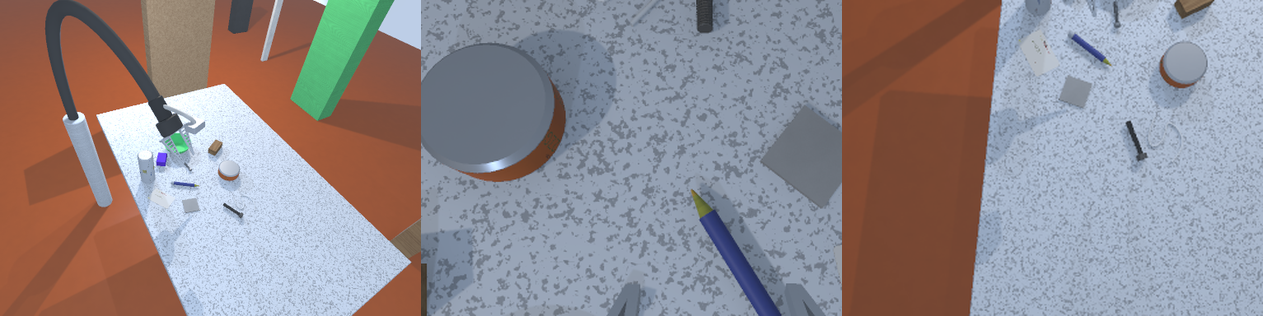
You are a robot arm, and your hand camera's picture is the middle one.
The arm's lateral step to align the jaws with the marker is 26 millimetres to the right.
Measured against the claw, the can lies left.
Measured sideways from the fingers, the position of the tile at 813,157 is 79 millimetres to the right.
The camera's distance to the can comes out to 229 millimetres.
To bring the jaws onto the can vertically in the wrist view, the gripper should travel 19 millimetres up.
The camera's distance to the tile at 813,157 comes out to 263 millimetres.
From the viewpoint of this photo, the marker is 238 millimetres away.
